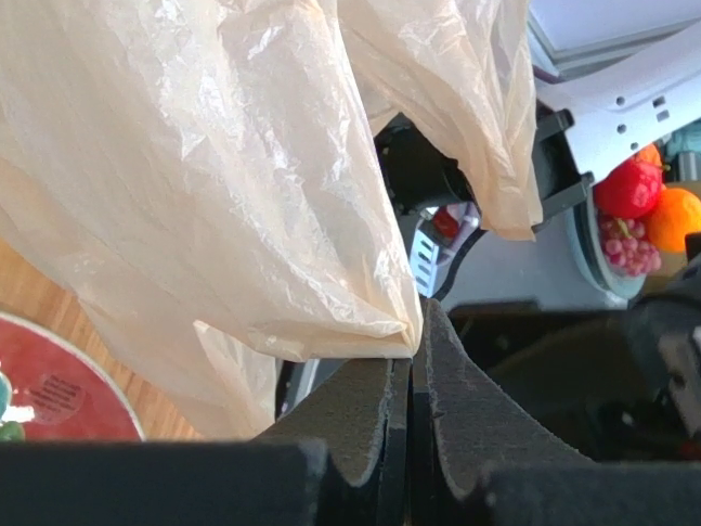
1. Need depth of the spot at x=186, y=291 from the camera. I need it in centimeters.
About 11.9cm.
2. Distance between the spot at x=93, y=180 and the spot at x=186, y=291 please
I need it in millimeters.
About 23mm.
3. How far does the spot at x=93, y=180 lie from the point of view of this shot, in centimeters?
About 11.7cm.
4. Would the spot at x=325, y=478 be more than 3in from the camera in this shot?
No.
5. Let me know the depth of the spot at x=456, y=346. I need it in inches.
About 4.6in.
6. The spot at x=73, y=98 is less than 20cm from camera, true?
Yes.
